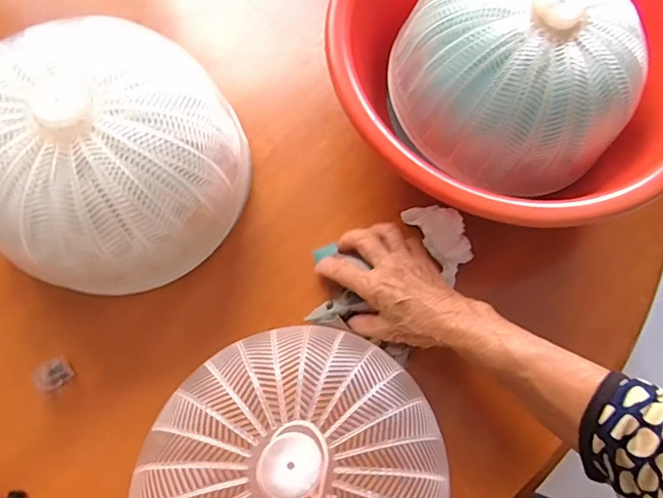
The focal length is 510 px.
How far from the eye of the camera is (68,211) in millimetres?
407

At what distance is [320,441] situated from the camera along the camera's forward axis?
345 mm

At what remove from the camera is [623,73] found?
1.340 feet

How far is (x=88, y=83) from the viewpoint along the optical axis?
0.420 metres

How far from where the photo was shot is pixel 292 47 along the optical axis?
607 mm

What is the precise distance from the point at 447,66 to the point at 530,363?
10.00 inches

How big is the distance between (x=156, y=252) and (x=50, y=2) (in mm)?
452

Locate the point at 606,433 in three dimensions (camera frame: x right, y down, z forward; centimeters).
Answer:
(18.5, 12.3, 33.2)

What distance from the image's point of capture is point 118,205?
411 mm

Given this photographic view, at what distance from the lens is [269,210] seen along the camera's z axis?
0.539m

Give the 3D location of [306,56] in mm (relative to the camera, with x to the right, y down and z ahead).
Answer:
(-28, -232, 597)

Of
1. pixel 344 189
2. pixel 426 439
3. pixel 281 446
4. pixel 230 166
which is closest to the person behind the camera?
pixel 281 446

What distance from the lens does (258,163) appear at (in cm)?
56.1

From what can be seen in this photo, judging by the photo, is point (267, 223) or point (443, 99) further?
point (267, 223)

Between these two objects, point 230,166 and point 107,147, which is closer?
point 107,147

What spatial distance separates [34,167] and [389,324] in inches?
11.91

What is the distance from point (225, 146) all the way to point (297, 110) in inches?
5.23

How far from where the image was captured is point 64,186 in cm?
40.5

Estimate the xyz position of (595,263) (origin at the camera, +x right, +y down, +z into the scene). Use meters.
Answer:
(0.273, 0.014, 0.502)

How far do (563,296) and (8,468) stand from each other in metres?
0.535

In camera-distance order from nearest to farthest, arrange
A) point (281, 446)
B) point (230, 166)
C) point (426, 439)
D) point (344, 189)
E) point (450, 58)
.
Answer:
point (281, 446) < point (426, 439) < point (450, 58) < point (230, 166) < point (344, 189)

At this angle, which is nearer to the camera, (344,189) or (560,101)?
(560,101)

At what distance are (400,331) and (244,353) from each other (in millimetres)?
125
